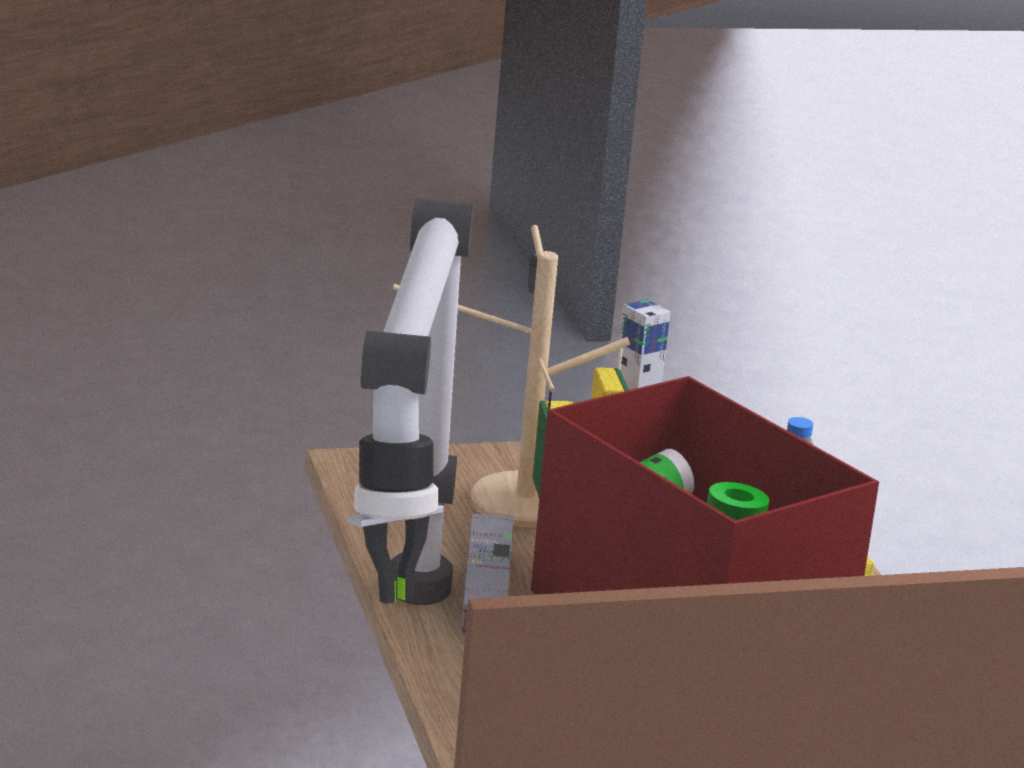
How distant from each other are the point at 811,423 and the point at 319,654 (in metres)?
1.219

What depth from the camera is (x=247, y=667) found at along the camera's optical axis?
3.660m

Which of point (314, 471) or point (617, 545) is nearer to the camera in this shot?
point (617, 545)

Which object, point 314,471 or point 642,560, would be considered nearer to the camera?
point 642,560

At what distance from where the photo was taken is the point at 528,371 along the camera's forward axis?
8.996 ft

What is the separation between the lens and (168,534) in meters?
4.038

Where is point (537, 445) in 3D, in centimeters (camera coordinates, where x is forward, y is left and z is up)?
(272.8, -2.9, -7.1)

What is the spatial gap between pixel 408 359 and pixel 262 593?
1.826 m

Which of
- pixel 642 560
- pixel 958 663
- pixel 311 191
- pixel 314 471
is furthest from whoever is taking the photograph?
pixel 311 191

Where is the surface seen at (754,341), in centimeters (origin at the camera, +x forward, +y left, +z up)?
(505.6, -51.7, 9.1)

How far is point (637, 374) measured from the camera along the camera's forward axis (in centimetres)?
290.5

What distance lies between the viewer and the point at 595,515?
250.1 cm

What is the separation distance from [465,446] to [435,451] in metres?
0.454

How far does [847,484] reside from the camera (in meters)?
2.469

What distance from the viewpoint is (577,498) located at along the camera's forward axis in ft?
8.271

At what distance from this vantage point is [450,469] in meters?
2.520

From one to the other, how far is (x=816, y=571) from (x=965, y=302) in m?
3.056
